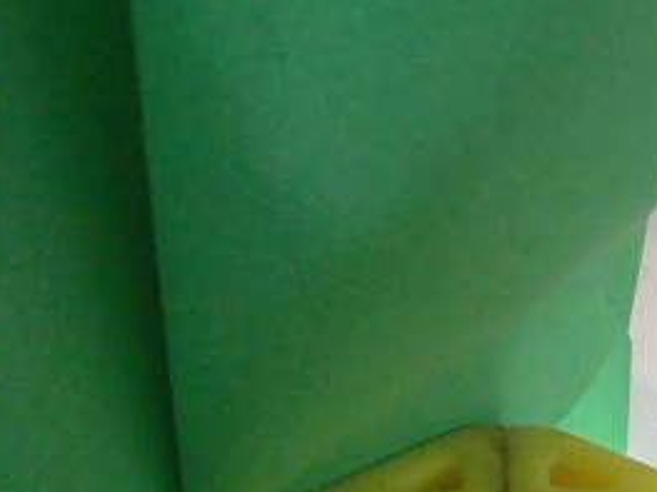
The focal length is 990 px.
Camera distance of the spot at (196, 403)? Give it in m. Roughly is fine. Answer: I'd estimate 0.07 metres.
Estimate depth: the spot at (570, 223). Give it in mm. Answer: That's 95 millimetres.
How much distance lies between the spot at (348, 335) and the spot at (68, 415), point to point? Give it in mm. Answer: The distance is about 22 millimetres.
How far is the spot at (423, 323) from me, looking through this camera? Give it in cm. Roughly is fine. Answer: Estimated at 8 centimetres.
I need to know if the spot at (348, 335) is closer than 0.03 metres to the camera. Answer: no
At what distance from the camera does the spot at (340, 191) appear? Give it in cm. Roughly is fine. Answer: Maybe 7 centimetres.
